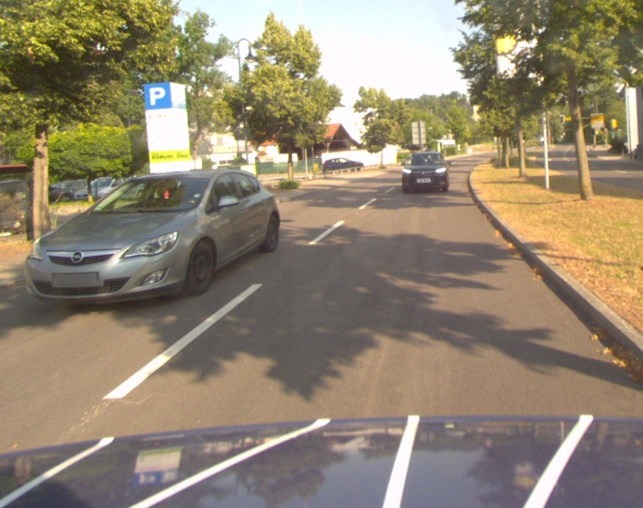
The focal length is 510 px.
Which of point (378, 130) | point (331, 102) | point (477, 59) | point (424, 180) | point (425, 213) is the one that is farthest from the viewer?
point (378, 130)

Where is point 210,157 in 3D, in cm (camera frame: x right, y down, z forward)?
(-1563, -1430, 7735)

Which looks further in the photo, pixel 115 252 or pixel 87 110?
pixel 87 110

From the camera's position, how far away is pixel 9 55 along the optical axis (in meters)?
9.12

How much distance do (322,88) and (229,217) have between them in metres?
19.3

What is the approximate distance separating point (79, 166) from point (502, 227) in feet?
57.7

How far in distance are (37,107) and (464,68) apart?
18.2 meters

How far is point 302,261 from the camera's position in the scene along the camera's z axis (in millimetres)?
8702

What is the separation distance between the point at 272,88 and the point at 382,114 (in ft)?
84.5

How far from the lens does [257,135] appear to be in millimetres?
24389

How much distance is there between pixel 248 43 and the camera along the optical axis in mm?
22317

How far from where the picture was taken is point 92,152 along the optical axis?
21555 millimetres

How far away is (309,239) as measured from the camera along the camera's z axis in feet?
35.9

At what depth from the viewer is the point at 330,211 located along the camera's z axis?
16.0 m

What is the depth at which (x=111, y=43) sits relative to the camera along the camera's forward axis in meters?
9.66

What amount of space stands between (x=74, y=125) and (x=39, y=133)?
729 millimetres

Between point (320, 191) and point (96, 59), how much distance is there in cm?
1379

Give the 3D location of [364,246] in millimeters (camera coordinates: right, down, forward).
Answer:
(859, -157, 9654)

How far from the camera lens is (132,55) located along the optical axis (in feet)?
38.4

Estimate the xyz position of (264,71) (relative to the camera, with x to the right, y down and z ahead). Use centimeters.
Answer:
(-238, -786, 2182)

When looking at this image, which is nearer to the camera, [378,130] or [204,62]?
[378,130]

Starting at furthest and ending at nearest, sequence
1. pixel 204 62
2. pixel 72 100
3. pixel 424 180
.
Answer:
1. pixel 204 62
2. pixel 424 180
3. pixel 72 100

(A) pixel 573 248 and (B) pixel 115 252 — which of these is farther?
(A) pixel 573 248
